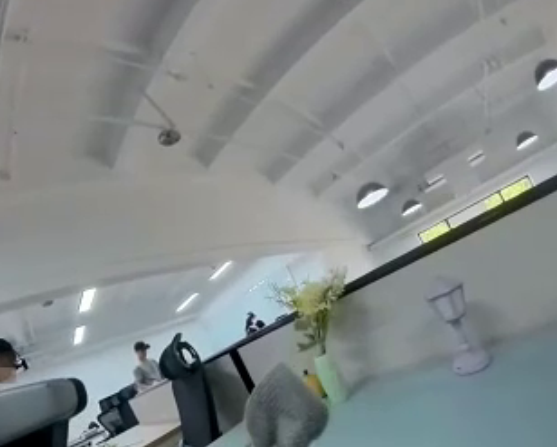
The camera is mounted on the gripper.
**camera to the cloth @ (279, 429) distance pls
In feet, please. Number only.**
0.3

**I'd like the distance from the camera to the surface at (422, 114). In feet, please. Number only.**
15.0

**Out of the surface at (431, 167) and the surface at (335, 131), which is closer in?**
surface at (335, 131)

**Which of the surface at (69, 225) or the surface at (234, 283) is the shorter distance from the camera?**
surface at (69, 225)

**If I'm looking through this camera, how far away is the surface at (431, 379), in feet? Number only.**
1.4

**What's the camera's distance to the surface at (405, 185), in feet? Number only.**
19.1

